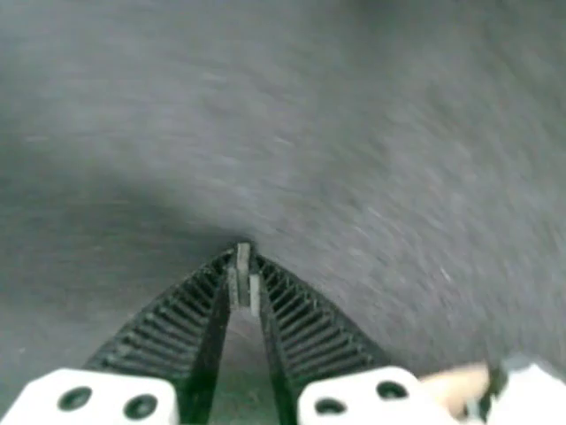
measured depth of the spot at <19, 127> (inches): 3.9
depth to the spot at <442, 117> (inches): 4.3
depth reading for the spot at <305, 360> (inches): 3.4
